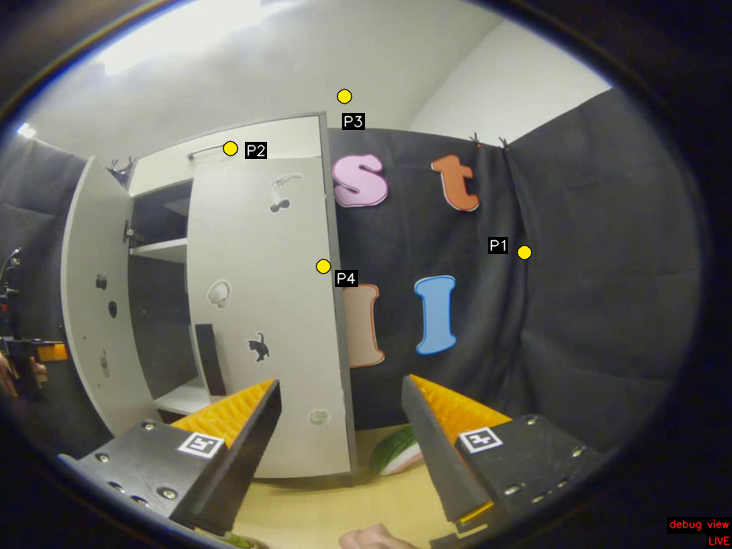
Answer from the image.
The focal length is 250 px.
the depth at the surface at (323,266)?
about 16in
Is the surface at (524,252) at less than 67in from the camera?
yes
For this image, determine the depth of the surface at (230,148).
about 17in
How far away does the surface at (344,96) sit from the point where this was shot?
about 64in
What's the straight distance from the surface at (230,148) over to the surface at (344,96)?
about 74in
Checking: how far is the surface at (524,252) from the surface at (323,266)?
about 36in
